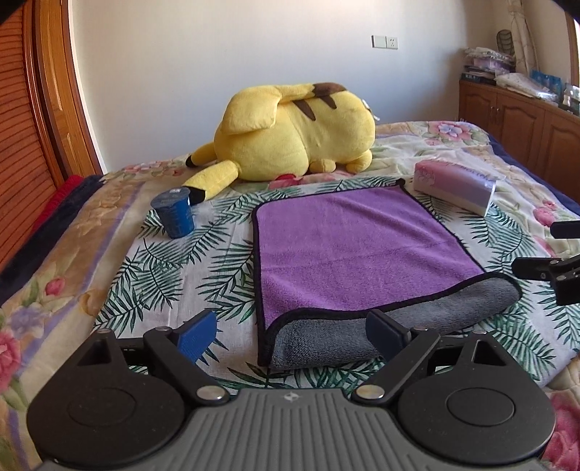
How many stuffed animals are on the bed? There is one stuffed animal on the bed.
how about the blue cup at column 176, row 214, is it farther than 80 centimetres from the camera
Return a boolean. False
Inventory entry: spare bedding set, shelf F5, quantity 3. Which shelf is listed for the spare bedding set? The spare bedding set is listed on shelf F5.
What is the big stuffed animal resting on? It is resting on the bed, on top of the patterned bedding.
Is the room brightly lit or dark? The room is brightly lit.
